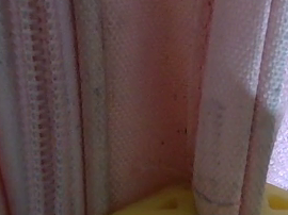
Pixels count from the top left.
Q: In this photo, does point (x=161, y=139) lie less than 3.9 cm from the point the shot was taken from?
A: No
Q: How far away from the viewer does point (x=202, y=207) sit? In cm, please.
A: 8.1 cm
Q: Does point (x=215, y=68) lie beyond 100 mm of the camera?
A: No
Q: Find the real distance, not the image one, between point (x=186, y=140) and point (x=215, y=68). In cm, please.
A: 2.3 cm
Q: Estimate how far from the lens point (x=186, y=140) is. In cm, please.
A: 9.2 cm
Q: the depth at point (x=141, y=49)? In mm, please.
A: 81 mm
